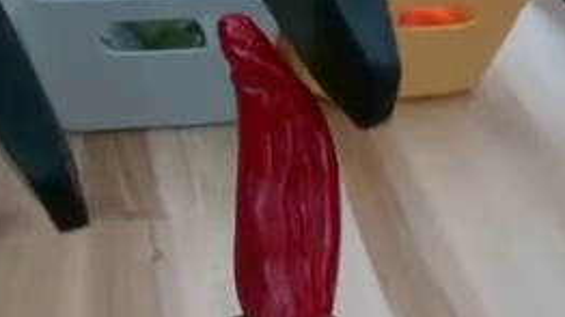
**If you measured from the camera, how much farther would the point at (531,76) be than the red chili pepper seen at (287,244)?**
37.3 cm

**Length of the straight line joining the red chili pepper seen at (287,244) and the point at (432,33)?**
31.7 cm

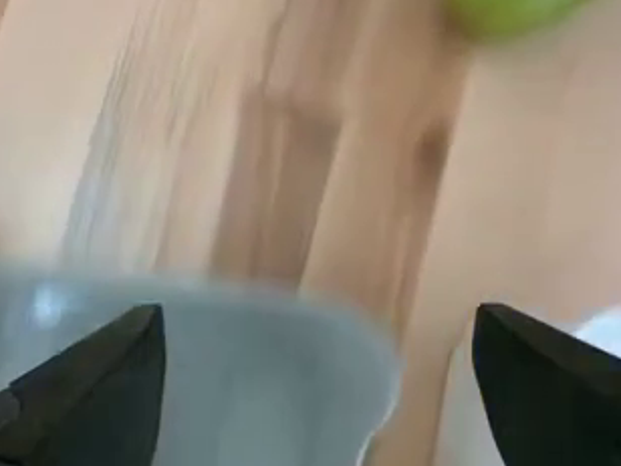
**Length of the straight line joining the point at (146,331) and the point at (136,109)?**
16.1 cm

